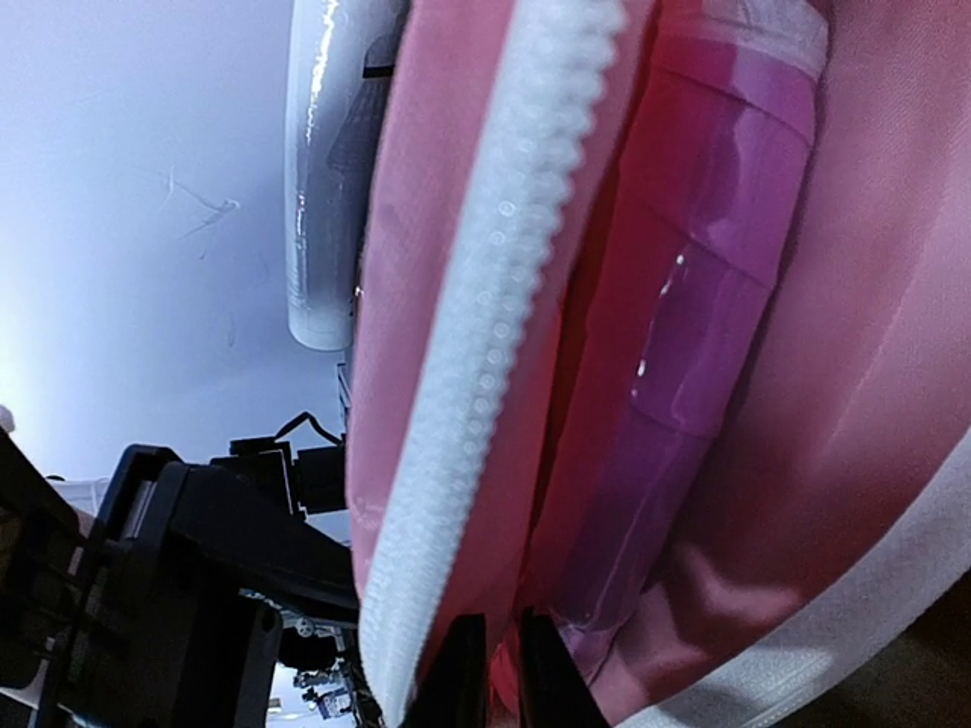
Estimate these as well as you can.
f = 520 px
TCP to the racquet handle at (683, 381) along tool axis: 0.9 centimeters.
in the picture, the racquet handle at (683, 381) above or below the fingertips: Above.
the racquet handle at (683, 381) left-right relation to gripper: Right.
